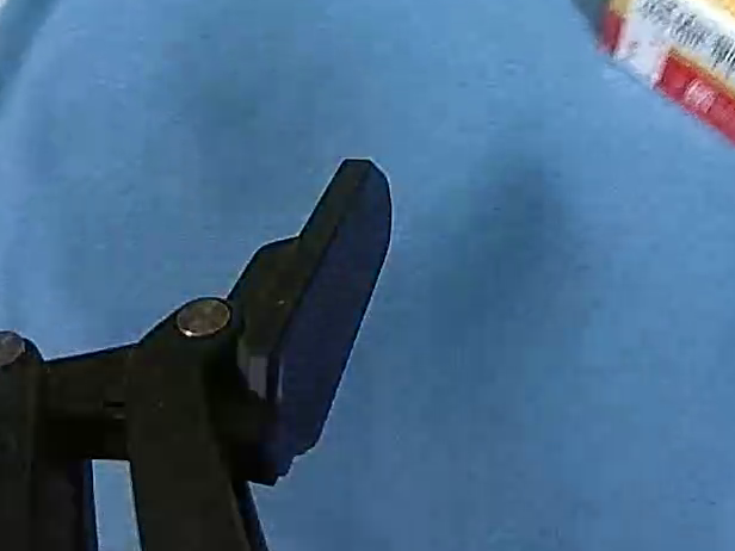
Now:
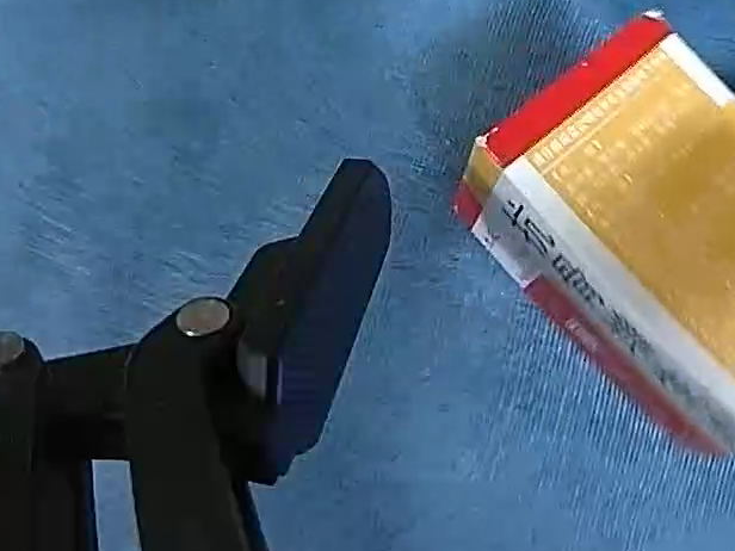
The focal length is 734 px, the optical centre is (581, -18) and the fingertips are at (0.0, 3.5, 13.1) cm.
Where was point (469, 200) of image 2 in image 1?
[614, 24]
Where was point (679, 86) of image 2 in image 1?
out of view
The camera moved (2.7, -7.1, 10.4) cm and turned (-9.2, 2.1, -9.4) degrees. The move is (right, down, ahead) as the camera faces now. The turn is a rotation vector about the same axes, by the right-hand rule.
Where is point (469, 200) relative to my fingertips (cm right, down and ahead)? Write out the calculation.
Match in image 1: (614, 24)
Lens distortion: small
Corrected for the turn = (614, 24) rotated by (9.2, -2.1, 9.4) degrees = (590, -91)
Disparity in y = -91 - 200 = -291 px
Pixels from centre = -91 - (-18) = -73 px
Depth = (focal length * move down - pixels from centre * move ahead) / disparity = (734 * (-7.1) - (-73) * 10.4) / (-291) = (-5211.4 - (-759.2)) / (-291) = -4452.2 / (-291) = 15.3 cm
Right of the camera ≈ -2.4 cm
Down from the camera ≈ 4.7 cm
Offset = (right, down, depth) - fingertips = (-2.4, 4.7, 15.3) - (0.0, 3.5, 13.1) = (-2.4, 1.2, 2.2) cm
Between the fingers? no
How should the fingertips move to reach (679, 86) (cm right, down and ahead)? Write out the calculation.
Match in image 1: out of view, so can't triangulate
Depth ≈ 13.8 cm
Right of the camera = (x - centre x) * depth / focal length = (679 - 581) * 13.8 / 734 = 1.8 cm
Down from the camera = (y - centre y) * depth / focal length = (86 - (-18)) * 13.8 / 734 = 2.0 cm
Offset = (right, down, depth) - fingertips = (1.8, 2.0, 13.8) - (0.0, 3.5, 13.1) = (1.8, -1.5, 0.7) cm
Between the fingers? maybe
